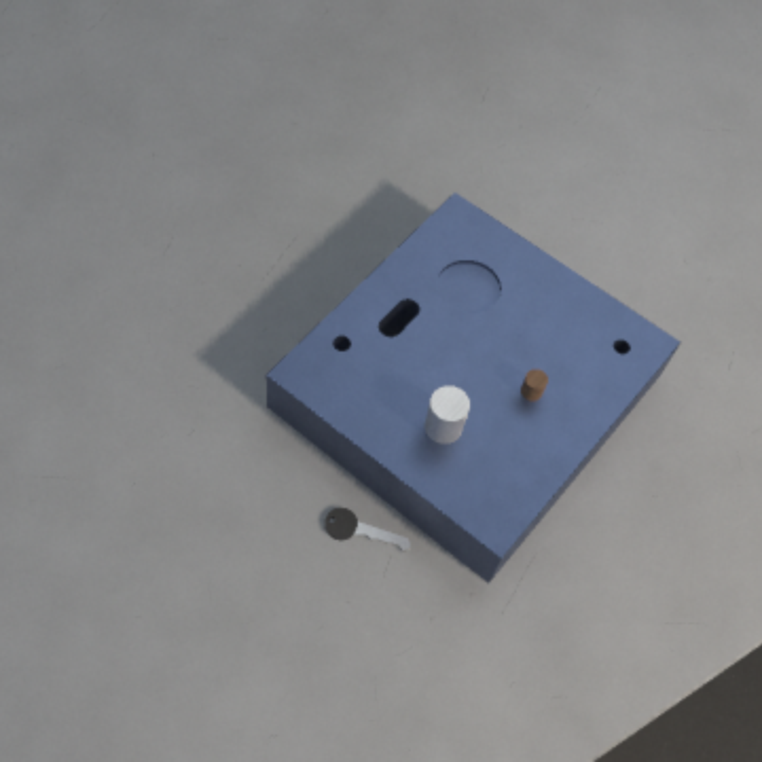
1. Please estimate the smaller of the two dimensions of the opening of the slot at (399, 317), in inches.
0.6
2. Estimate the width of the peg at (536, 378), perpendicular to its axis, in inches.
0.5
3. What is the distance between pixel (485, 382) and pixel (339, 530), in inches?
4.8
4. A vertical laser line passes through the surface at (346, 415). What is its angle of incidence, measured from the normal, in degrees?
0
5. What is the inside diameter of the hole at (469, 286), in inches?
1.6
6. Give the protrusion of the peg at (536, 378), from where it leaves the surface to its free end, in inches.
0.6
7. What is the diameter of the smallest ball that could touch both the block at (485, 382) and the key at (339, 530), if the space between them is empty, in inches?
0.4
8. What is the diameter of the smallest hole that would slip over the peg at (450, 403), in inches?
0.9
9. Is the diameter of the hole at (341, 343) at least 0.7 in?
No
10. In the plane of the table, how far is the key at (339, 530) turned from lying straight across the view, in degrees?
9
